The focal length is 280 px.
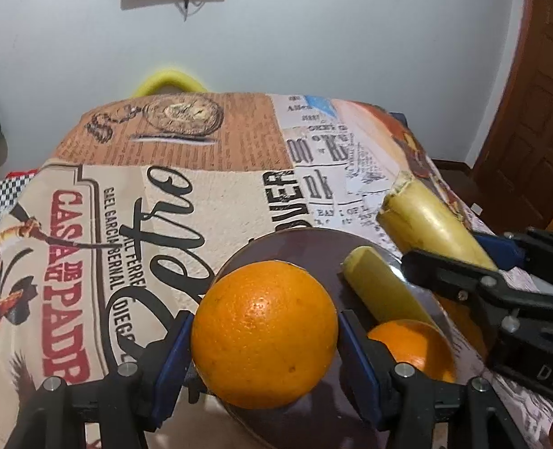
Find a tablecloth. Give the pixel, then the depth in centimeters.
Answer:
(87,269), 19.9 centimeters

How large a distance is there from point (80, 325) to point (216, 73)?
3.736 feet

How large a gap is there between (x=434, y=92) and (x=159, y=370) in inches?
71.64

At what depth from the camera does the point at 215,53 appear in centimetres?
97.1

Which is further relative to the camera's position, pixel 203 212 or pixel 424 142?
pixel 424 142

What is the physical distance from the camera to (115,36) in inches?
30.31

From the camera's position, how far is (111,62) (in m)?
0.838

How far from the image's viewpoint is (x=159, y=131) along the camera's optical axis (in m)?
0.354

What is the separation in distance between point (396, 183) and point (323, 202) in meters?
0.178

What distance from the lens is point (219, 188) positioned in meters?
0.314

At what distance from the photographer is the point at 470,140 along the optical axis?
1685 mm

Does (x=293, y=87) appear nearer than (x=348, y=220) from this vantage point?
No

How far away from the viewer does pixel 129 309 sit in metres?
0.174

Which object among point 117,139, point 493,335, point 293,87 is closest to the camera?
point 493,335

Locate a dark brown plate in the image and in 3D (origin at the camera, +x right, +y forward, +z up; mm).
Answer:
(289, 247), at (11, 228, -19)

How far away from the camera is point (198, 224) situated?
26.7cm

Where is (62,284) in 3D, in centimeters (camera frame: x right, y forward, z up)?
(-18.2, 17.9, -4.8)

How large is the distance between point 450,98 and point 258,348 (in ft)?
6.294

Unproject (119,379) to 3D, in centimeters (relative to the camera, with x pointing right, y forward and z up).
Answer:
(-4.6, 6.1, -4.4)
